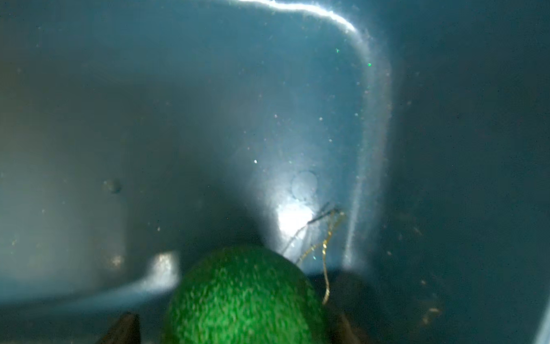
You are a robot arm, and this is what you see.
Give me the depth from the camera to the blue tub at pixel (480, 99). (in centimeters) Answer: 8.9 centimeters.
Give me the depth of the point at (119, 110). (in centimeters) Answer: 9.2 centimeters.
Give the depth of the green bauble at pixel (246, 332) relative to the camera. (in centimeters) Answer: 7.5 centimeters.
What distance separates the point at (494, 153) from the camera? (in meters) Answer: 0.088 meters.
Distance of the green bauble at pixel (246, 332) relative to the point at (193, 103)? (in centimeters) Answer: 7.4 centimeters.
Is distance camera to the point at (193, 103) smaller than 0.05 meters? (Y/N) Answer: N.
